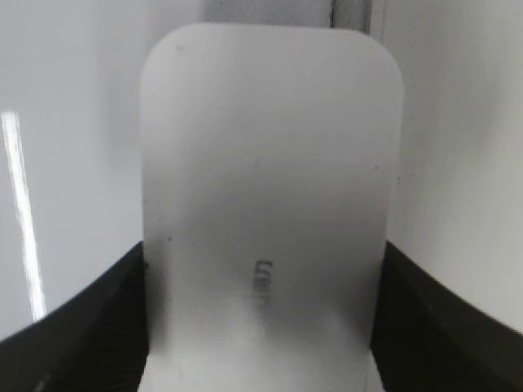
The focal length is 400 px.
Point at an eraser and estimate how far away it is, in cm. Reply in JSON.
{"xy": [266, 162], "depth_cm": 9.3}
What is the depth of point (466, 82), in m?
0.156
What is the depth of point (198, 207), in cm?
9.6
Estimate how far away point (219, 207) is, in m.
0.095
